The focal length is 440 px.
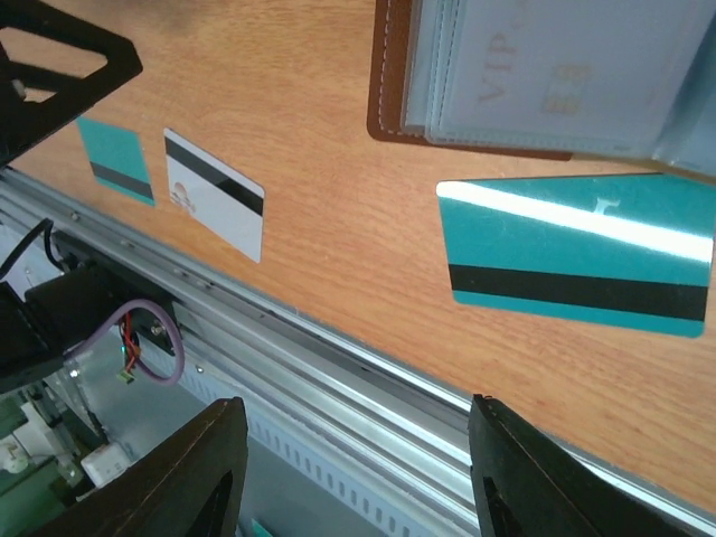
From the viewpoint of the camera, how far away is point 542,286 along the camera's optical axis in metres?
0.161

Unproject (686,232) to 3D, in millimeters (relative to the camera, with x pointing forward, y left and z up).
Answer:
(126, -96, 10)

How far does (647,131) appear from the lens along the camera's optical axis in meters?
0.110

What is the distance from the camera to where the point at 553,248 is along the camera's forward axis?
0.499ft

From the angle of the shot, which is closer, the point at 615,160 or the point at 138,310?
the point at 615,160

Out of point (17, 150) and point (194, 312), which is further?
point (194, 312)

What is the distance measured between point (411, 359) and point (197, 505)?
158 millimetres

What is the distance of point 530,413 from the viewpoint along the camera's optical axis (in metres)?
0.192

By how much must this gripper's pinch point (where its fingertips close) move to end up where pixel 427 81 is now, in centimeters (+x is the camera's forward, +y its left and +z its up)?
(1.4, -1.8, 8.0)

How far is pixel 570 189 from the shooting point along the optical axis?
140 mm

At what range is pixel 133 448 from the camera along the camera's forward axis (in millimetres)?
714

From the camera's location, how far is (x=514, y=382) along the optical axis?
19.0 centimetres

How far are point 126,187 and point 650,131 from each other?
0.330 m

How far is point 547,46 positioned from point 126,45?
0.186 m

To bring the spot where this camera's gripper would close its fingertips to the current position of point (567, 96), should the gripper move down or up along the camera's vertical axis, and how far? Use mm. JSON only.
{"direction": "up", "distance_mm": 75}

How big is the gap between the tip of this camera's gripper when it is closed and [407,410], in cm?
16.4

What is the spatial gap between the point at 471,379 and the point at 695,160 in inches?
5.01

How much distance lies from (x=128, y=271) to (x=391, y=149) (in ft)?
1.011

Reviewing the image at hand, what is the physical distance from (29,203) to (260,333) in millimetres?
367

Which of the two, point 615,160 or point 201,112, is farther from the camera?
point 201,112

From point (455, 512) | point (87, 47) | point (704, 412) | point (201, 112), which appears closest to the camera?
point (704, 412)

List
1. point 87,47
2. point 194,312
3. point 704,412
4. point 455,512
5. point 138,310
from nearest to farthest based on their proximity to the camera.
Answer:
point 704,412
point 87,47
point 455,512
point 194,312
point 138,310

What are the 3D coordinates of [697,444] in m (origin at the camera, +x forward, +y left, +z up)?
(0.153, -0.120, -0.063)

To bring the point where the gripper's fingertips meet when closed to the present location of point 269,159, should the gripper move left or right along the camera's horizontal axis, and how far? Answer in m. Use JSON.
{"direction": "left", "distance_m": 0.043}

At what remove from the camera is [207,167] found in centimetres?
25.4

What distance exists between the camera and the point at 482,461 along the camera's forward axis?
0.299 ft

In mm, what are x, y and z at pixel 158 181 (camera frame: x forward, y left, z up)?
(296, 133, 56)
